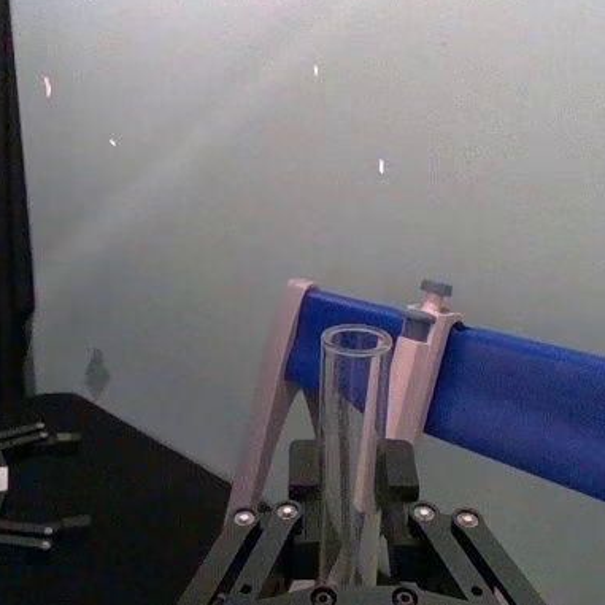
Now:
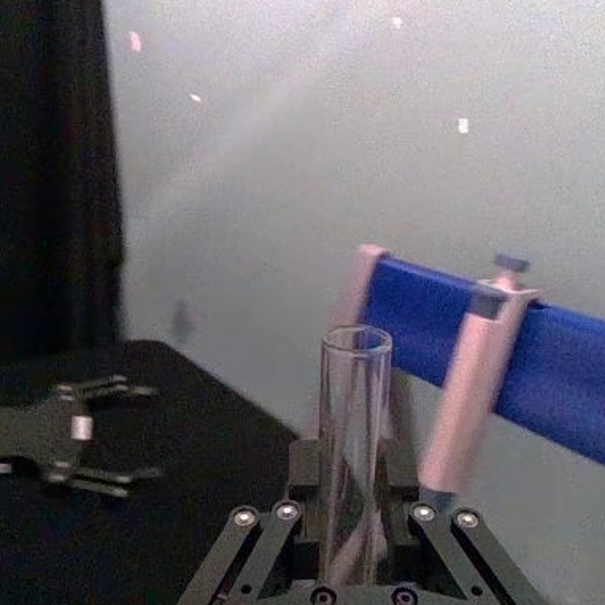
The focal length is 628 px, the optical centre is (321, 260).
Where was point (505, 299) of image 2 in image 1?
[433, 321]
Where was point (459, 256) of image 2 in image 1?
[383, 288]
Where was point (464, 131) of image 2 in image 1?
[384, 170]
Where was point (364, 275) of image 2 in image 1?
[293, 309]
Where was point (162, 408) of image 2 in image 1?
[81, 460]
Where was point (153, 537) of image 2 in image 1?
[76, 595]
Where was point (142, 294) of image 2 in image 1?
[55, 343]
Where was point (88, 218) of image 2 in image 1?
out of view
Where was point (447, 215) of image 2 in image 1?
[369, 249]
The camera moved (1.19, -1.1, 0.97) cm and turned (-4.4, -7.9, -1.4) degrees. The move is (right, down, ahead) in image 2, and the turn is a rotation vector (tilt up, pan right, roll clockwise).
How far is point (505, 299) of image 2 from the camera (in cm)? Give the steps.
In image 1: (433, 321)
Lens distortion: small
Without the rotation = (433, 321) rotated by (4.4, 7.9, 1.4) degrees = (523, 278)
Disparity in y = 278 - 299 = -21 px
Pixels from centre = 278 - 260 = 18 px
Depth = (focal length * move down - pixels from centre * move ahead) / disparity = (628 * (-1.1) - 18 * 0.97) / (-21) = (-690.8 - 17.46) / (-21) = -708.26 / (-21) = 33.7 cm
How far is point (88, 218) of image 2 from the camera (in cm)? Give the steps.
In image 1: out of view, so can't triangulate
Estimated depth: about 100.0 cm
